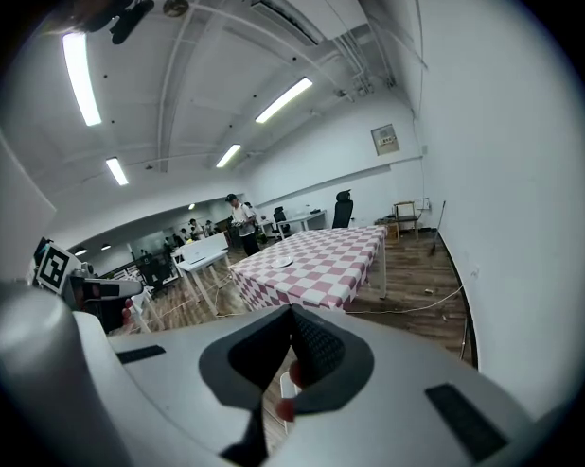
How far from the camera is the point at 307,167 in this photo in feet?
11.473

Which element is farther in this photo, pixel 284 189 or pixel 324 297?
pixel 284 189

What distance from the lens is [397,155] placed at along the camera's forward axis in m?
2.210

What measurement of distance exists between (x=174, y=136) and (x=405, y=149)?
15.815 ft

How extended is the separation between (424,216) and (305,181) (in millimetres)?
2872

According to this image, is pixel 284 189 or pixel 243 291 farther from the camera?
pixel 284 189

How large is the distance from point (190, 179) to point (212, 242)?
3.636m

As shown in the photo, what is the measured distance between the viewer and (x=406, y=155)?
6.882ft

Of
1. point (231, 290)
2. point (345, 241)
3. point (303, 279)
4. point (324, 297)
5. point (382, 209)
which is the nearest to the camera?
point (324, 297)

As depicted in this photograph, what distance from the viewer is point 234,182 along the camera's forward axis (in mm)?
5015

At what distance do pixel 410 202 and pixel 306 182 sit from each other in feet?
8.069

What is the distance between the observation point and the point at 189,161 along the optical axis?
375.6cm

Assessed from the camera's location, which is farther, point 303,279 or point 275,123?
point 275,123

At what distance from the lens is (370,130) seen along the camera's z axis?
232.5cm

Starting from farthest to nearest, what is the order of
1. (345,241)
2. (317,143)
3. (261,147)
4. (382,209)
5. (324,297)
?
1. (261,147)
2. (317,143)
3. (382,209)
4. (345,241)
5. (324,297)

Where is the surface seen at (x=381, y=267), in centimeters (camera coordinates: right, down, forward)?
(82.4, 30.7, 117.7)

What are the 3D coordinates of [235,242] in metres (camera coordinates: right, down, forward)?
(-2.150, 0.333, 5.154)

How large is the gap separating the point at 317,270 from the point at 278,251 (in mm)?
550

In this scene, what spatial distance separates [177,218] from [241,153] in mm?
3516

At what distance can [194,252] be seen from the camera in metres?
1.687

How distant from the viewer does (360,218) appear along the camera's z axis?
124.18 inches

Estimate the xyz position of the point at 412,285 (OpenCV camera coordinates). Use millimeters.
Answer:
(1294, 550, 1230)

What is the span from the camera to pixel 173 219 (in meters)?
4.579
